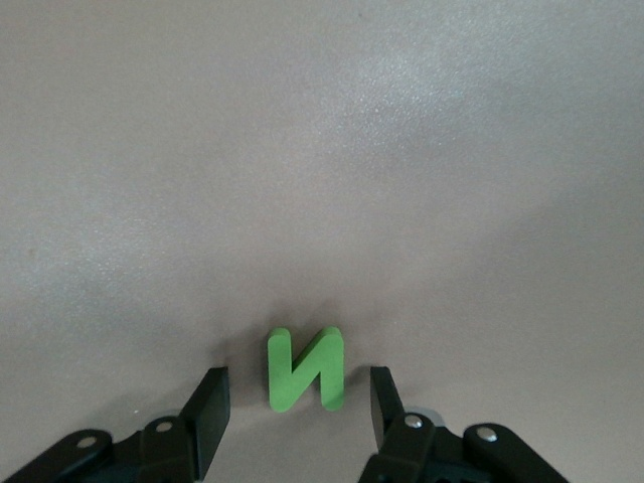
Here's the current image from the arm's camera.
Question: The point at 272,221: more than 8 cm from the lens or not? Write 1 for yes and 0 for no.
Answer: 1

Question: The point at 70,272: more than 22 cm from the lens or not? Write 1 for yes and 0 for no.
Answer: 0

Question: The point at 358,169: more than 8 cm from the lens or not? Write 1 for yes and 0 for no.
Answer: 1

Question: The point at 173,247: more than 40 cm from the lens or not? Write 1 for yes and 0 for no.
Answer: 0

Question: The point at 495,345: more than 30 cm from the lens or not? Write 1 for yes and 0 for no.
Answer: 0

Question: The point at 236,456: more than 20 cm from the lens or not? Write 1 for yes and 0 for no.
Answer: 0

